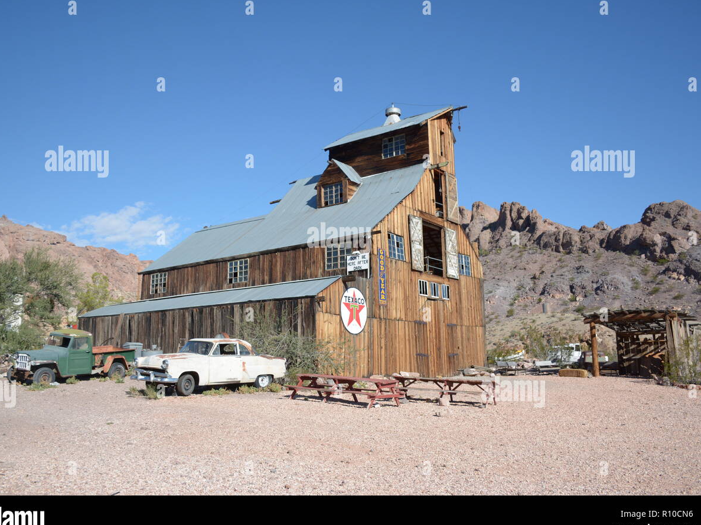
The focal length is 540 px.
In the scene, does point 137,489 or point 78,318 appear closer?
point 137,489

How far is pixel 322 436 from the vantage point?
9.88 m

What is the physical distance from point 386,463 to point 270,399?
8.26 metres

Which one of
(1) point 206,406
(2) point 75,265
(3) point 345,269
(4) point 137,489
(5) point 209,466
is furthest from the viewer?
(2) point 75,265

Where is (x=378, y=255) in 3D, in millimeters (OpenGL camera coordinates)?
(1220, 326, -23691)

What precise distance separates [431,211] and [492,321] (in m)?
44.0

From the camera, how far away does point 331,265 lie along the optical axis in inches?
966

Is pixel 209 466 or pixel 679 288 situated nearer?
pixel 209 466

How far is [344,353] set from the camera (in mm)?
21429

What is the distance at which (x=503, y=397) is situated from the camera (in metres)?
17.3

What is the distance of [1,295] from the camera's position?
2274 centimetres

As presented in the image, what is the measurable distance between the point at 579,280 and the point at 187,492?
78.2 meters

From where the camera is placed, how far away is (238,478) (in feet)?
21.7

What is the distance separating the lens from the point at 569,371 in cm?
2688

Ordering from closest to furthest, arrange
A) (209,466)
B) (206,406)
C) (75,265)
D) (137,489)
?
(137,489) < (209,466) < (206,406) < (75,265)

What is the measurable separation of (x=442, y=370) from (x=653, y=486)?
830 inches

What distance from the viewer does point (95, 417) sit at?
454 inches

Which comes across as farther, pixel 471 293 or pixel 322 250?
pixel 471 293

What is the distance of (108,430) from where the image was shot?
9854mm

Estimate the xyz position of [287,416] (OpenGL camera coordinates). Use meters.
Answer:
(-1.44, -3.54, -12.27)

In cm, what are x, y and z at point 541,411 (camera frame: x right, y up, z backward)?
(494, -385, -1397)

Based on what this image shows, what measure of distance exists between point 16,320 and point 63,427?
16.2 m

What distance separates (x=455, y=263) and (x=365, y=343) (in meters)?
9.24
